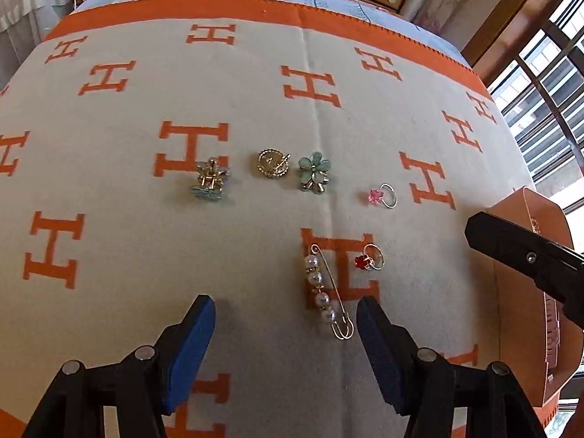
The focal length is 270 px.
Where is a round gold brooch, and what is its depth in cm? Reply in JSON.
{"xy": [272, 163], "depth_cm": 15.8}
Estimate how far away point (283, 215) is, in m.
0.151
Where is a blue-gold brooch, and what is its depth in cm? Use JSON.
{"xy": [210, 181], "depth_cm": 13.6}
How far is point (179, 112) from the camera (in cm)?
16.2
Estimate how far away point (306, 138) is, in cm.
17.3
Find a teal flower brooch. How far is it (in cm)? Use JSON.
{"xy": [314, 172], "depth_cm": 15.9}
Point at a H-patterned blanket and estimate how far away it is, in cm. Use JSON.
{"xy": [117, 216], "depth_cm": 13.1}
